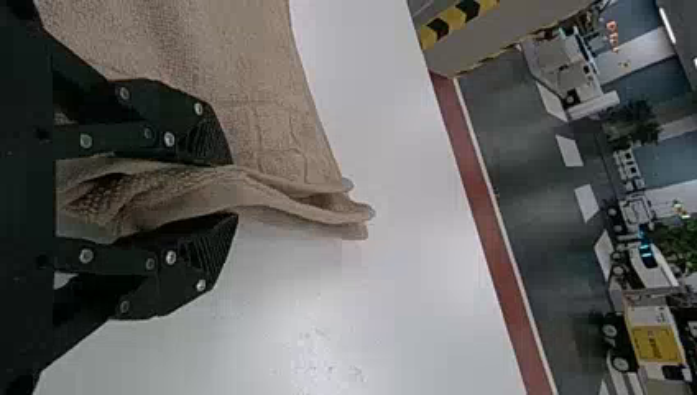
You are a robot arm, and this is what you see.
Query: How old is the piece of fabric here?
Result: Can't tell from a photo.
Query: Depth to the surface at (533, 153), please. Answer in a sentence.
Result: The depth is 4.44m.
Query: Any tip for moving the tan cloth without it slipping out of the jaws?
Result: Keep the folded edge pinched, lift slowly.
Query: Range to the towel at (198, 50)? Tell me briefly.
Result: 0.21m, roughly.
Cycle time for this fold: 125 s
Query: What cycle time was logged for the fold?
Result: 125 s
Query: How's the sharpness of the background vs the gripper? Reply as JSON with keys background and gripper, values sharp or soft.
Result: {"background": "soft", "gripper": "sharp"}
